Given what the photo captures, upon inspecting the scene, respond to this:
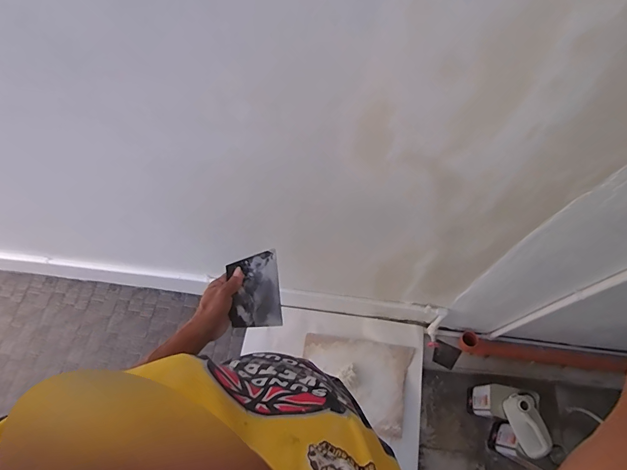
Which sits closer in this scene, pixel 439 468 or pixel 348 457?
pixel 348 457

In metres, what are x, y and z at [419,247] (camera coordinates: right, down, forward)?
(0.235, 0.027, 0.783)

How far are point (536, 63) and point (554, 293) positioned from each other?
29.26 inches

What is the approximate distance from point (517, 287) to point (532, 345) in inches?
23.75

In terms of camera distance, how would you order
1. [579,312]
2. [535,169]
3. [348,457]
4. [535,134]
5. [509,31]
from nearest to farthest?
1. [348,457]
2. [509,31]
3. [535,134]
4. [535,169]
5. [579,312]

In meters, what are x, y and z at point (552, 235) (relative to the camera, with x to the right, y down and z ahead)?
(0.445, 0.002, 0.649)

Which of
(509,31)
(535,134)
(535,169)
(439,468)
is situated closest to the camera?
(509,31)

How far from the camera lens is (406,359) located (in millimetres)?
1390

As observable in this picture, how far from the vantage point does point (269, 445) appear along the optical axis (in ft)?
0.85

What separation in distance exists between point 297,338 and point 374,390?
36.8 cm

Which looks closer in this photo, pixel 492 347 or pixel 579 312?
pixel 579 312

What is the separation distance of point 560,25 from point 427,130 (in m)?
0.18

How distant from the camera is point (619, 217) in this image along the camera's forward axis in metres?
0.56

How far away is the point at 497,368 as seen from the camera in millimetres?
1394

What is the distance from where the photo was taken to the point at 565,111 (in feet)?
1.28

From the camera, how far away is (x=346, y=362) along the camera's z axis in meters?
1.43

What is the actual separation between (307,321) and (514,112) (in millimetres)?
1271

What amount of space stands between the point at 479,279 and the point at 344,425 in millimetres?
723

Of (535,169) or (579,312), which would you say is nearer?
(535,169)

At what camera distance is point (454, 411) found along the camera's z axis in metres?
1.41

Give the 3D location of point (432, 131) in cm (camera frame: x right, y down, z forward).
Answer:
(16.1, -13.9, 47.6)

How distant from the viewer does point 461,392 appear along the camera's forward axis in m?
1.42

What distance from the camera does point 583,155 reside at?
45.4 centimetres
